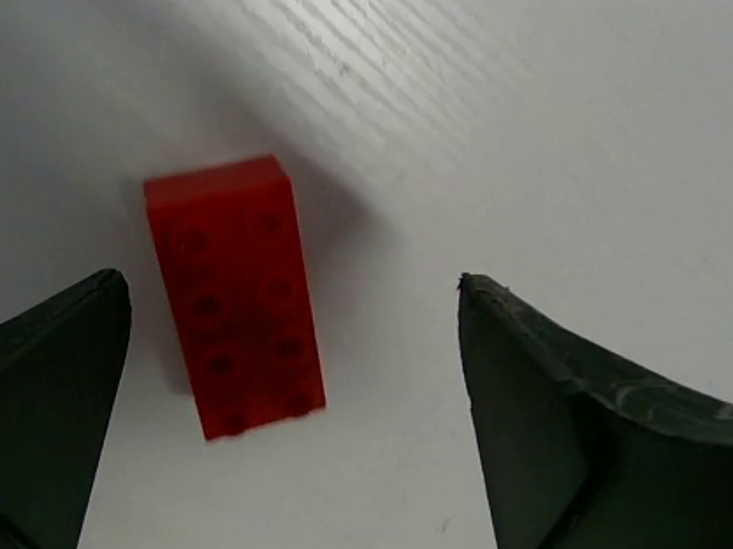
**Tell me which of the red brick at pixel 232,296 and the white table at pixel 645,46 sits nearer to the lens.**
The red brick is in front.

